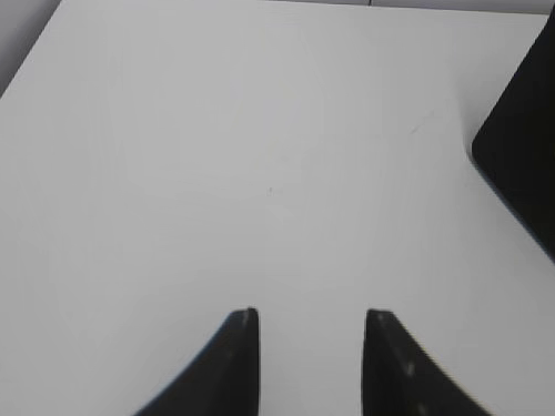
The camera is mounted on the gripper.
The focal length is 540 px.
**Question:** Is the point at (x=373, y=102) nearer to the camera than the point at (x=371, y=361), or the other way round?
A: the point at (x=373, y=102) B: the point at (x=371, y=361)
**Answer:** B

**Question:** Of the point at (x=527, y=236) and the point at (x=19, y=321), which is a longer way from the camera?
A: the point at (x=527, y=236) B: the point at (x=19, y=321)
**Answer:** A

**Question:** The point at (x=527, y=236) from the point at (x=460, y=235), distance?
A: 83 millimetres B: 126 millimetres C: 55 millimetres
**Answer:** C

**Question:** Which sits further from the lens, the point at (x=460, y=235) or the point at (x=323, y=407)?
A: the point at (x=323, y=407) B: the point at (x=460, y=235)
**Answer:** B

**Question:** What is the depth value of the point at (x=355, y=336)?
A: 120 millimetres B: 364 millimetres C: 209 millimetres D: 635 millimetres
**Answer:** B

